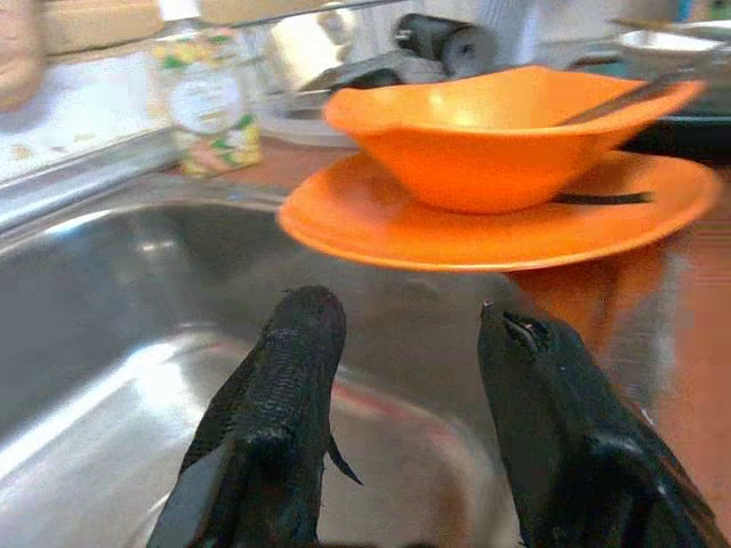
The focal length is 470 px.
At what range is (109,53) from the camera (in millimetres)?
452

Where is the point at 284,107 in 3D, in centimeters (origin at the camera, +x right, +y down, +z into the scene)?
(-9.5, -19.0, 52.3)

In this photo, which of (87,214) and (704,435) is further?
(87,214)

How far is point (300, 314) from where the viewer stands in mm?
84

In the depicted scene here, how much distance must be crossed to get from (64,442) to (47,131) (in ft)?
0.899

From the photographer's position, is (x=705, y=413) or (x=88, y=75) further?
(x=88, y=75)

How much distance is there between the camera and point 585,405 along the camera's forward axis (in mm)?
63

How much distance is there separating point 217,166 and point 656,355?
38.3 cm

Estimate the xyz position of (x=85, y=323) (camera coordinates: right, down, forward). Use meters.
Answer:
(-0.235, 0.040, 0.382)

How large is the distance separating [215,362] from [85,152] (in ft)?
0.791

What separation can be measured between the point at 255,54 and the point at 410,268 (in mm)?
472

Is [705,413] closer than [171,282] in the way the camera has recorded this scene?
Yes

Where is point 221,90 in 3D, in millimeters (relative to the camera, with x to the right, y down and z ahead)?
(-130, -163, 406)

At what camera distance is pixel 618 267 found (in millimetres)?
212

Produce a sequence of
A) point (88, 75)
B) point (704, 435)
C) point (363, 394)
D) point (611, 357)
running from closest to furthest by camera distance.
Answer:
1. point (704, 435)
2. point (611, 357)
3. point (363, 394)
4. point (88, 75)

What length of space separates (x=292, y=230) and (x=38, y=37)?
1.138ft

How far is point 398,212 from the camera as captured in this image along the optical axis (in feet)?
0.882

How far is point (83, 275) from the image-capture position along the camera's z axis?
374mm

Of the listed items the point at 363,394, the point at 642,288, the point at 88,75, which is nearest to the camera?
the point at 642,288

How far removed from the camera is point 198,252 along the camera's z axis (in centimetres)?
39.3

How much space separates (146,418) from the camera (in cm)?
38.6

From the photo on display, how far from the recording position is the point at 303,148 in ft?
1.560

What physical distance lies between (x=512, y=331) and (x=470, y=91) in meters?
0.306
